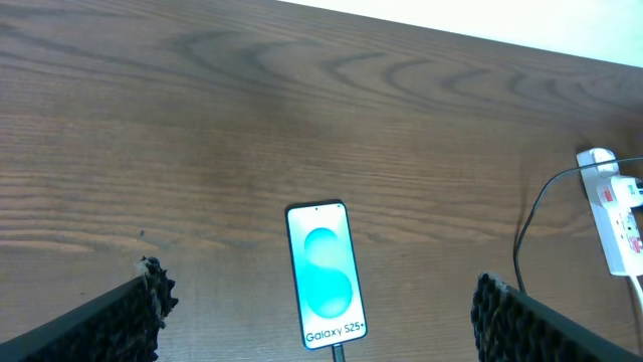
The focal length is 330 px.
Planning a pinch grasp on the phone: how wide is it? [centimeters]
Around 7.3 centimeters.
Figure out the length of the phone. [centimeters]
Around 15.9 centimeters.
